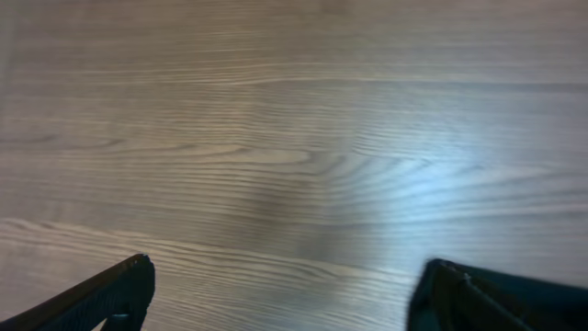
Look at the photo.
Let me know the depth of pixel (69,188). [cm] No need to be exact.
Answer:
41 cm
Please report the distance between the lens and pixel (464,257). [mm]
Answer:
307 mm
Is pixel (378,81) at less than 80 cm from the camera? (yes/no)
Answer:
yes
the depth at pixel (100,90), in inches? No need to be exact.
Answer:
16 in
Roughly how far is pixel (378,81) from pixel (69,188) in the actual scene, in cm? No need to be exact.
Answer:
43 cm
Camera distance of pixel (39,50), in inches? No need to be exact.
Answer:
17 in
